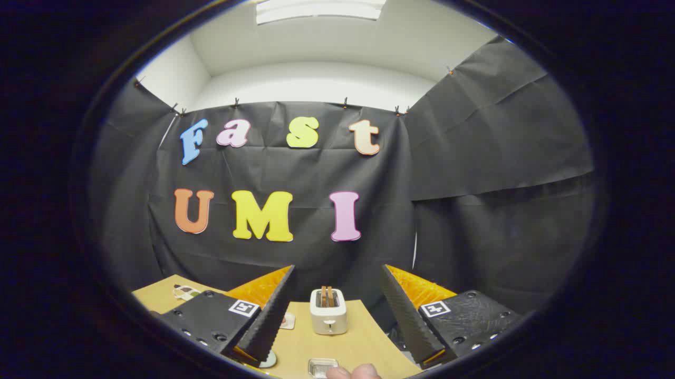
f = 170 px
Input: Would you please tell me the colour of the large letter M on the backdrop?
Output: The letter M is yellow.
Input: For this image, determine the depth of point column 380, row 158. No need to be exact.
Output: 97 cm
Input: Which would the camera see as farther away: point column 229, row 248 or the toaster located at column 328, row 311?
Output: point column 229, row 248
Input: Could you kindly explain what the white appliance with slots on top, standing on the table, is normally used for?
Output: It is normally used for toasting slices of bread.
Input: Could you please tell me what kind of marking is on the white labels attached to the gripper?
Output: Black-and-white square marker patterns
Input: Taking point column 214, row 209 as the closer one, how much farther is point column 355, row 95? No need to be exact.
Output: 33 cm
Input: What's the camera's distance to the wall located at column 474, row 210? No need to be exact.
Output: 49 cm
